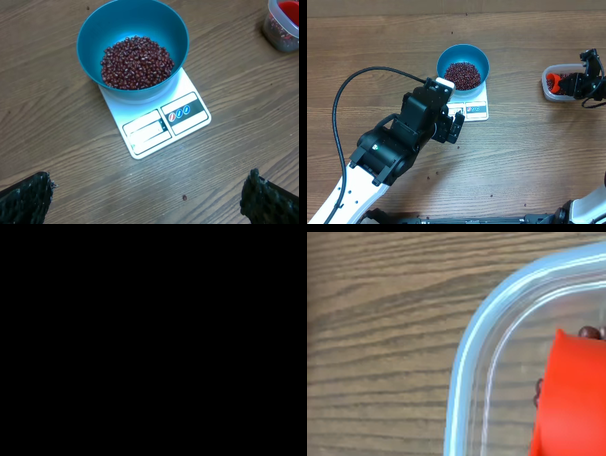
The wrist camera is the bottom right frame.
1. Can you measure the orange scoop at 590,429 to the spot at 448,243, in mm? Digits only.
166
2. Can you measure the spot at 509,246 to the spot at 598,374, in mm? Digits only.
126
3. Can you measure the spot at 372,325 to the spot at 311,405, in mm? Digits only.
68
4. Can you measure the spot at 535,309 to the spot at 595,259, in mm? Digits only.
25
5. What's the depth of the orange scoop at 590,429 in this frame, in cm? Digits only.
11
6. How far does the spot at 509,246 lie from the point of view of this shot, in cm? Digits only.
23
